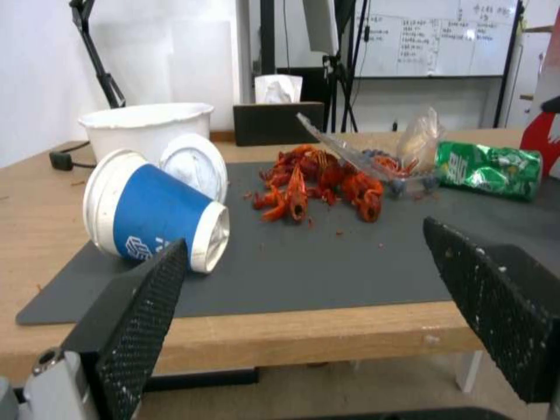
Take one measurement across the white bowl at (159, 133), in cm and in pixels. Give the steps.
Real size ≈ 18.5 cm
Opposite edges: (90, 141), (208, 129)
Size in the image = √((208 − 90)² + (141 − 129)²) = 119 px
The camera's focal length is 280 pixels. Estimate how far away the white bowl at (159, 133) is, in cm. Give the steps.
Distance from the camera = focal length × real size / size in the image = 280 × 18.5 / 119 = 43.5 cm
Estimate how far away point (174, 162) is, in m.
0.340
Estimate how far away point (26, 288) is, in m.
0.281
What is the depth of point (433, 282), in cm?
27.5
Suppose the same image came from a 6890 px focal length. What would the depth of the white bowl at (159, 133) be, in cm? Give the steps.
Distance from the camera = focal length × real size / size in the image = 6890 × 18.5 / 119 = 1071.1 cm
